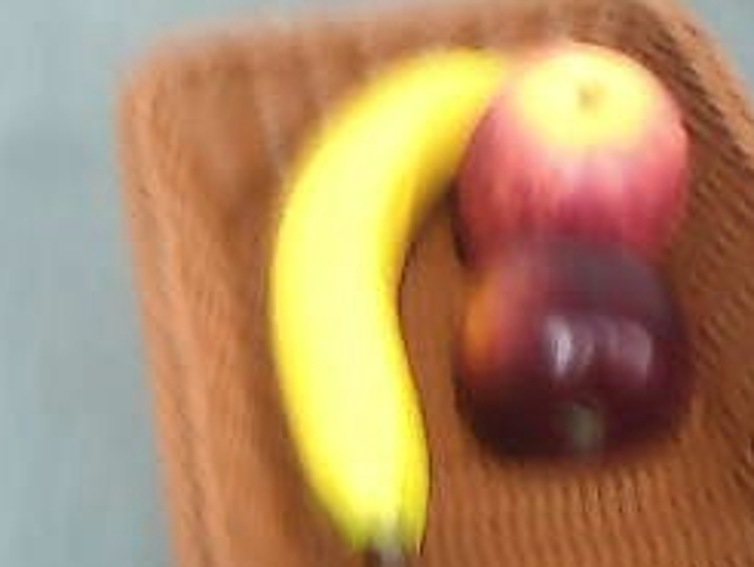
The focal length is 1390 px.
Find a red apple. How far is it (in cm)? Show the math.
Location: (580, 142)
Endpoints: (467, 151), (688, 151)
Span in pixels = 688 - 467 = 221 px
True span ≈ 6.4 cm
Depth = focal length * true span / span in pixels = 1390 * 6.4 / 221 = 40.3 cm
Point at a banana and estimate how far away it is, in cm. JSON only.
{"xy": [375, 167], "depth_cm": 43.2}
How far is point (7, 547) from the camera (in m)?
0.409
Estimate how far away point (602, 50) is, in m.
0.469
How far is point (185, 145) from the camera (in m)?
0.456
